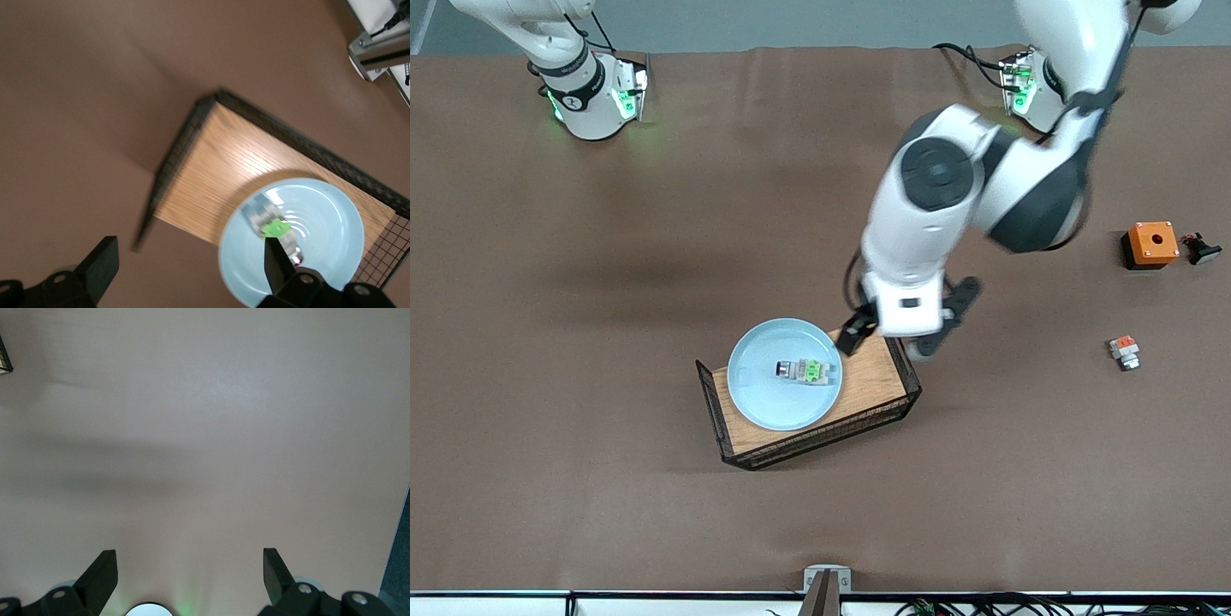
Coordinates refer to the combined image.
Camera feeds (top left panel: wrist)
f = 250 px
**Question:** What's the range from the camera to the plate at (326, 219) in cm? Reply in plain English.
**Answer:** The depth is 32.0 centimeters.

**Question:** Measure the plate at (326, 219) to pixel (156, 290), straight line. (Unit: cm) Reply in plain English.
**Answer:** Roughly 36.5 centimeters.

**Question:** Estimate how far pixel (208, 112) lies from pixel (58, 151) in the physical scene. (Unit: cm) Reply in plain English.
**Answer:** 29.9 centimeters or so.

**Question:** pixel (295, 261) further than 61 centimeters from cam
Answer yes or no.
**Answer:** No

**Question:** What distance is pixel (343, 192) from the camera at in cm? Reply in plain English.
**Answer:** I'd say 29.4 centimeters.

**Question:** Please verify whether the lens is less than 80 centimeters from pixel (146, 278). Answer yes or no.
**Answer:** Yes

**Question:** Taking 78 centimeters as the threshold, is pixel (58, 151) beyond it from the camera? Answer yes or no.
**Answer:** No

